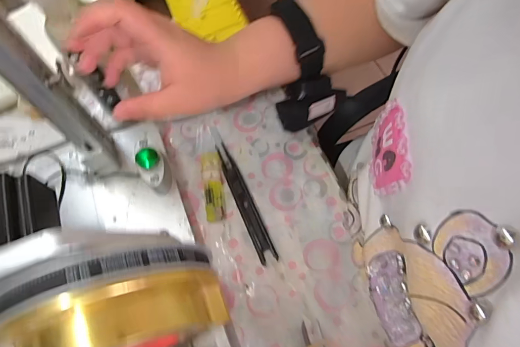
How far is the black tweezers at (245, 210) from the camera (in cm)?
37.0
